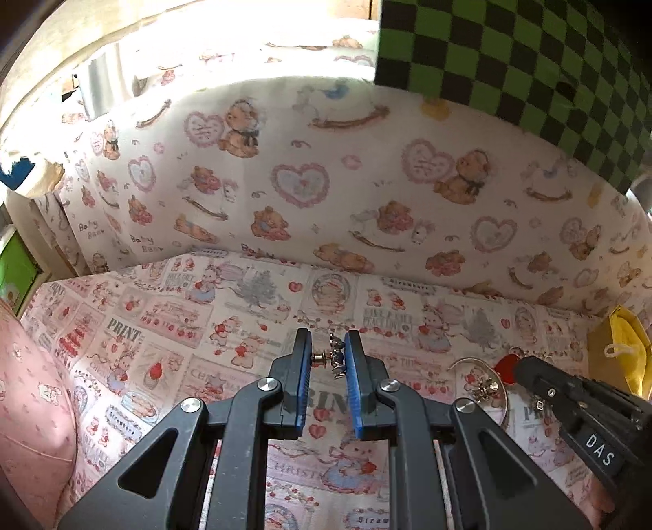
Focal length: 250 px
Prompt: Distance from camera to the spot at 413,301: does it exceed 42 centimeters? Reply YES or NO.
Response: NO.

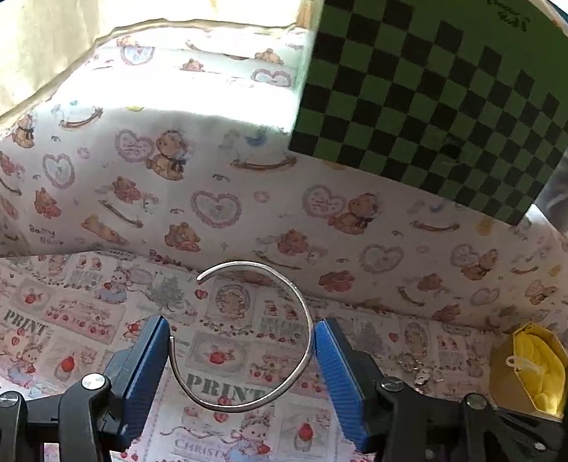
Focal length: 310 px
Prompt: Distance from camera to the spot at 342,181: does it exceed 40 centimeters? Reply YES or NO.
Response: NO.

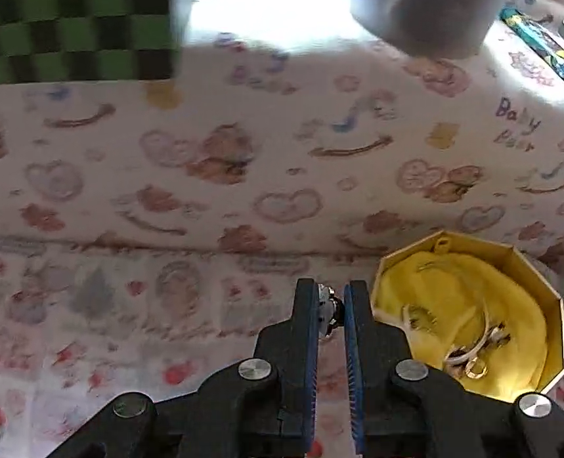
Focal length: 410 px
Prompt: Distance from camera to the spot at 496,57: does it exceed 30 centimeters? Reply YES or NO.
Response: NO.

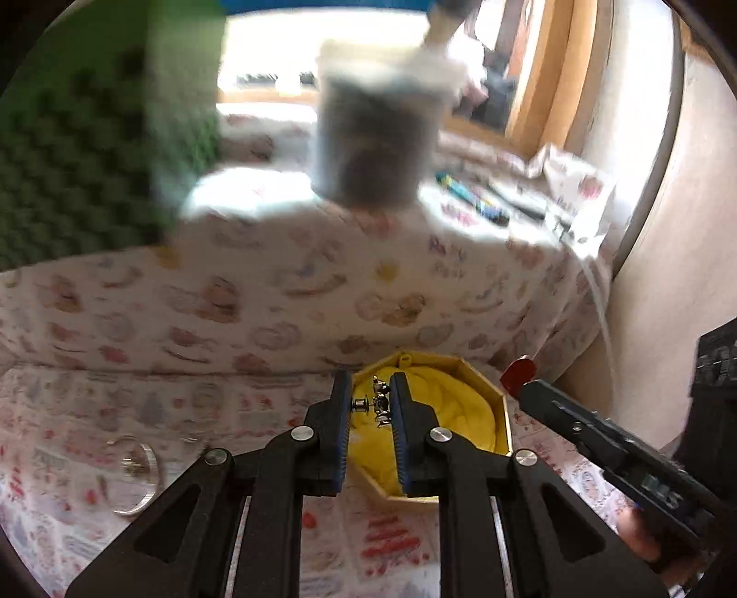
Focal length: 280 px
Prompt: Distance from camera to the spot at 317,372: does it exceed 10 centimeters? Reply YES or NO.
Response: YES.

